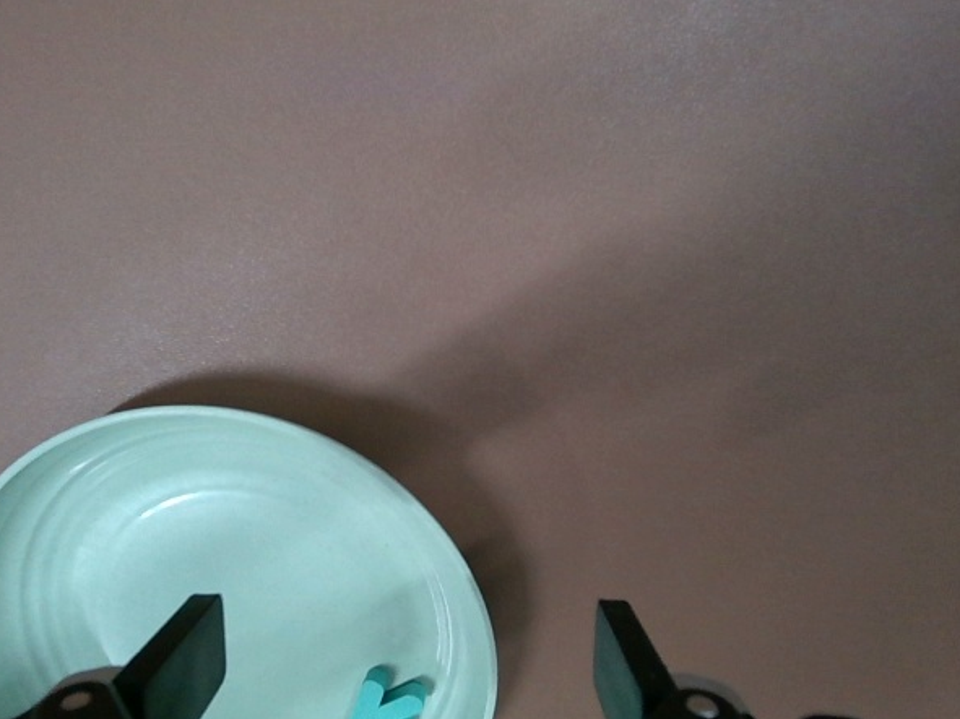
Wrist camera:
Where's the mint plate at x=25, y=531 relative to the claw, left or right?
left

How far must the end effector move forward until its tips are level with the mint plate (millimetres)? Leave out the unit.
65

Give the lateral move that would center the gripper on the teal letter. (Unit: millimetres)
16 left

Please estimate how far the teal letter lies ahead of the gripper tips along its pointing axis. (Unit: millimetres) Leave out the unit.
73

The teal letter: does the gripper go up or down in its camera picture to point straight at it?
down

